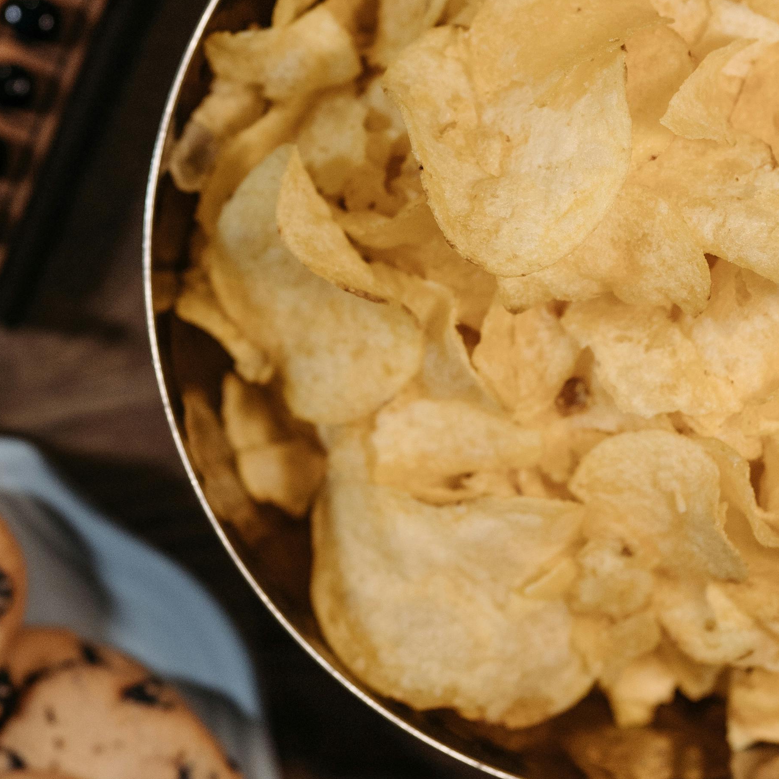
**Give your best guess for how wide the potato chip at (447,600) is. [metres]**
0.042

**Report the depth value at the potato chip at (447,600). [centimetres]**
45.6

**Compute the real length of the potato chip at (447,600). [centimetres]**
6.0

